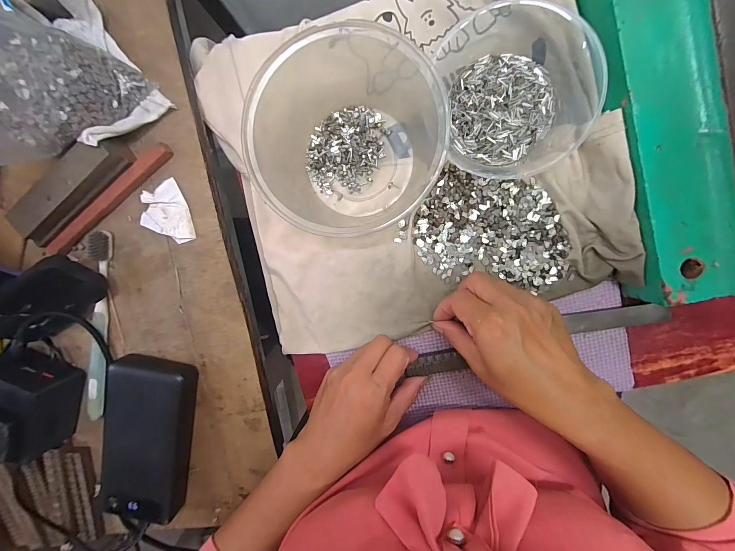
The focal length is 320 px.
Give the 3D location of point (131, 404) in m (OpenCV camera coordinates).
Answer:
(-0.216, 0.118, 0.294)

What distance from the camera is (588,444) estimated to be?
0.716ft

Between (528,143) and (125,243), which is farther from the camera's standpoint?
(125,243)

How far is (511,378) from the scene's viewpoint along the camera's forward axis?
222 millimetres

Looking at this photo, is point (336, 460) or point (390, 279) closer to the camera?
point (336, 460)

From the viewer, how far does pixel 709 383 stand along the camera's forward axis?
1.04 meters

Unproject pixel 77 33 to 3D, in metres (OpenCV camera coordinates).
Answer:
(-0.238, -0.199, 0.264)

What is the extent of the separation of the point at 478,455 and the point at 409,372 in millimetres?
88

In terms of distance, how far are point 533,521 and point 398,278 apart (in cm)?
19.8

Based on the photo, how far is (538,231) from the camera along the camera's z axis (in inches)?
10.68

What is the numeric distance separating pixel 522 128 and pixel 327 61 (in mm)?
177

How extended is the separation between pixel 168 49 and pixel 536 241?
347 millimetres

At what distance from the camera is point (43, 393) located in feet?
0.92

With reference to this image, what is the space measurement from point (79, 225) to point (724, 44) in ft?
1.64

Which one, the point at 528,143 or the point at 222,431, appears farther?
the point at 222,431

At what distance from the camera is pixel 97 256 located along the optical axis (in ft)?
0.94

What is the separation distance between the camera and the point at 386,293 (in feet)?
0.99

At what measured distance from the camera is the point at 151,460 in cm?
29.3

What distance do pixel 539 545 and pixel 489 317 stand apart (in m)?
0.14

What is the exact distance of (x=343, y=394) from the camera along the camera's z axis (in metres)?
0.26

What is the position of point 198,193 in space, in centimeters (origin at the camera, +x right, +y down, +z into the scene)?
(-14.7, -7.1, 28.0)
